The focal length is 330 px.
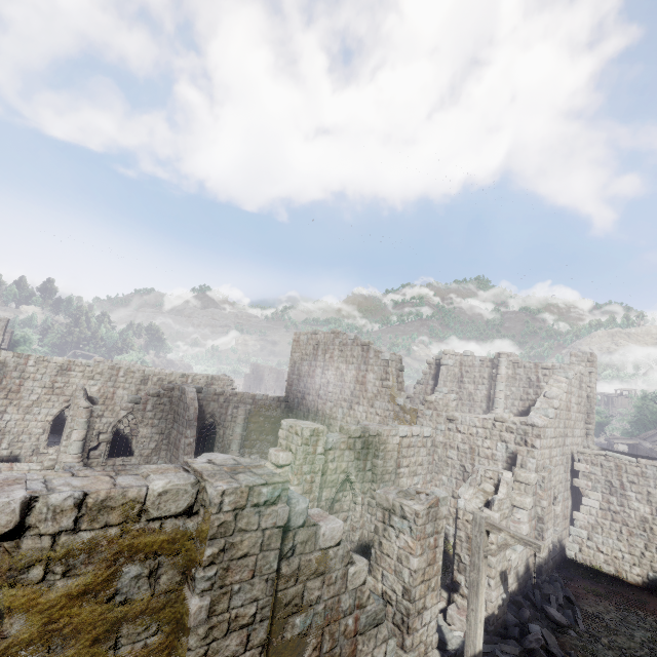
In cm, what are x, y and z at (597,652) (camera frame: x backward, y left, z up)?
(-1070, -877, -1054)

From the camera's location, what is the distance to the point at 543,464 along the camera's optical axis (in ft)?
49.9

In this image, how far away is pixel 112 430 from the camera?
797 inches

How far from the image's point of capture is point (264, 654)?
496 cm

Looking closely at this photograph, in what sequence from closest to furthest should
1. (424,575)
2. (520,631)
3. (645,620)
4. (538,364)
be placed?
(424,575), (520,631), (645,620), (538,364)

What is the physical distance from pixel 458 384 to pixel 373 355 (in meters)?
9.60

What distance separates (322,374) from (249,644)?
22.3 meters

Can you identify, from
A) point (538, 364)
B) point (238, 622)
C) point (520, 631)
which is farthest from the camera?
point (538, 364)

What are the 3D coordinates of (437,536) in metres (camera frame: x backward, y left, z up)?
(-8.34, -2.78, -5.28)

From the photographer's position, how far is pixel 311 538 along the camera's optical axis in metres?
6.02

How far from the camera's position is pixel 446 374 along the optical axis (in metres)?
28.0

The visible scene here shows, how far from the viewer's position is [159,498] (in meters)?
4.31

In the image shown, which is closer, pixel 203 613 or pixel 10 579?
pixel 10 579

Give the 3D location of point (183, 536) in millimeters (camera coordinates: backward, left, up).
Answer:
(-4484, 1983, -2838)

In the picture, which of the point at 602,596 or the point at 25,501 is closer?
the point at 25,501

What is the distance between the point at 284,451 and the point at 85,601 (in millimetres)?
8317

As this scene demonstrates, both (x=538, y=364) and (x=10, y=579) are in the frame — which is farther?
(x=538, y=364)

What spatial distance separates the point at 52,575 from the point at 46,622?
461 millimetres

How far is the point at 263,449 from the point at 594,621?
21385 mm

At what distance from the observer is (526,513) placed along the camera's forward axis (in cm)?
1365

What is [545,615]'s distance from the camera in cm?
1189

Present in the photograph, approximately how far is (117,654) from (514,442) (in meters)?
16.5

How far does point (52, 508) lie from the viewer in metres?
3.64
